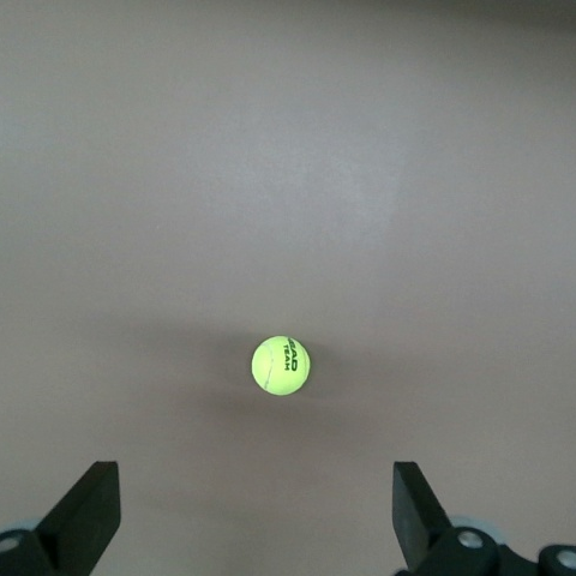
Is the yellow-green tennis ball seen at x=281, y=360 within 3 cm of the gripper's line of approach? no
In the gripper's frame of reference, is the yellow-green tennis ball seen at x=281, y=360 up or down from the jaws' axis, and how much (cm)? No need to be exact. Shift 4 cm down.
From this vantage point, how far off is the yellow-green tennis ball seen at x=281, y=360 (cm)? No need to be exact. Depth: 51 cm.
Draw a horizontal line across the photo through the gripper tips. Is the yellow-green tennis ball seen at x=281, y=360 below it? No.
